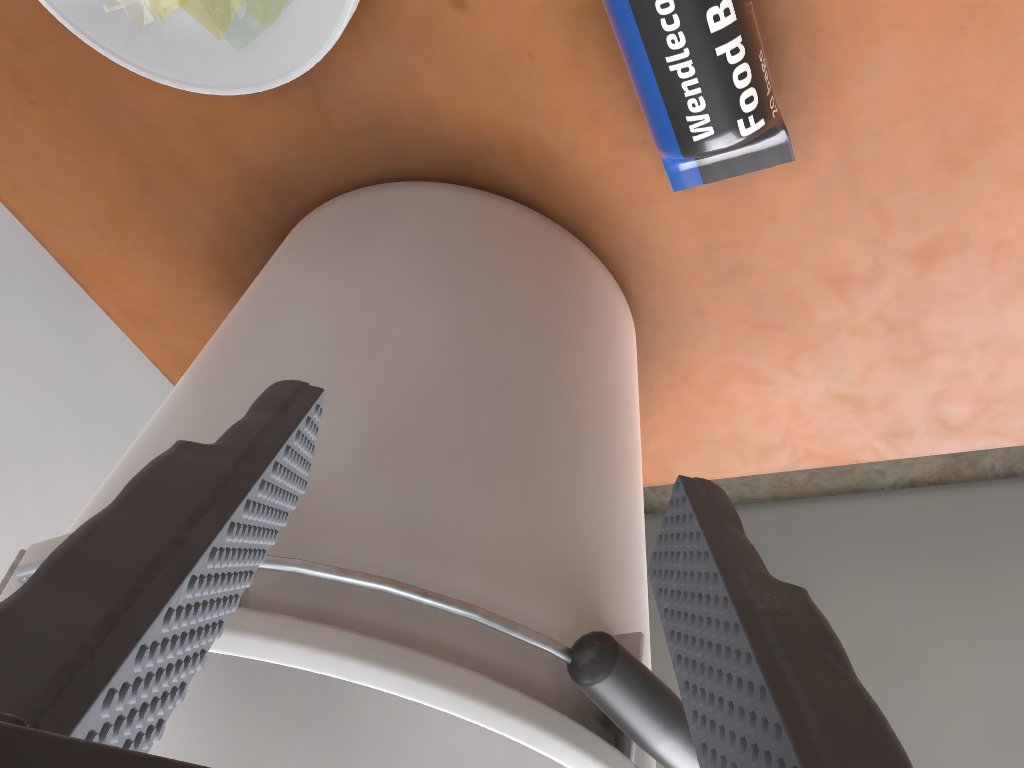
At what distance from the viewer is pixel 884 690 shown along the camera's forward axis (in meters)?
1.498

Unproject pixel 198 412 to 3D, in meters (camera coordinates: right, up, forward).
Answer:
(-0.118, -0.011, 0.360)

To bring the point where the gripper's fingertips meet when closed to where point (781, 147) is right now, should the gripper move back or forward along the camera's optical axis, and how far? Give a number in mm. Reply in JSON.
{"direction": "forward", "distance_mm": 186}

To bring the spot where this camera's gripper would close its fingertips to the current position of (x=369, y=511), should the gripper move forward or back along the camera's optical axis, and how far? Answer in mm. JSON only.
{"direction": "forward", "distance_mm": 102}

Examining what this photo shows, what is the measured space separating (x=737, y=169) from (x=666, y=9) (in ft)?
0.310

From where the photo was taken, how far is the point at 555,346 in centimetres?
40.7

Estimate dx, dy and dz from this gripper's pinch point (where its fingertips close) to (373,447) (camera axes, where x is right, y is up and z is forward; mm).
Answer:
(-43, -1, 122)

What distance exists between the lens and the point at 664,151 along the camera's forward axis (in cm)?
37.9

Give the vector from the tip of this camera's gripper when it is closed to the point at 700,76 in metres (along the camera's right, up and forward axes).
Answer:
(0.072, 0.132, 0.137)

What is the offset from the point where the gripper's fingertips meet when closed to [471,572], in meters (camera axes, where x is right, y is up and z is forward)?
(-0.008, -0.039, 0.099)

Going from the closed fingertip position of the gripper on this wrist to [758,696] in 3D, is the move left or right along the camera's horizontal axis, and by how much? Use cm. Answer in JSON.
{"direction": "right", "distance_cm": 3.8}

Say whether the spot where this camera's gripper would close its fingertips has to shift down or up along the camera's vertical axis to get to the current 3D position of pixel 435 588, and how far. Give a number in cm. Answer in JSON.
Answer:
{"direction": "down", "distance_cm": 4.2}

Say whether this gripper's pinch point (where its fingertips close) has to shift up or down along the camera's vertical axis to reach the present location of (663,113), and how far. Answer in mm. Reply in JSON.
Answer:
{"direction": "up", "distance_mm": 123}

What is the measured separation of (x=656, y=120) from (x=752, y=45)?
4.3 centimetres

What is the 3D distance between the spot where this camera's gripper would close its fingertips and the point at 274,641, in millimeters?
98

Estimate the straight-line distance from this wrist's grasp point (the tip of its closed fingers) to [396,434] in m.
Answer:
0.134

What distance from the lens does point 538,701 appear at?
28.4 cm

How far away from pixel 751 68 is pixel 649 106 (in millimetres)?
39

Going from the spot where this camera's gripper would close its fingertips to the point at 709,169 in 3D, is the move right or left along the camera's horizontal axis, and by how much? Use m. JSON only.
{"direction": "right", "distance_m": 0.088}

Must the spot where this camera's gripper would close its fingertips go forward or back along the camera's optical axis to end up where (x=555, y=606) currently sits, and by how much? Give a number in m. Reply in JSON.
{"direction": "forward", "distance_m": 0.113}
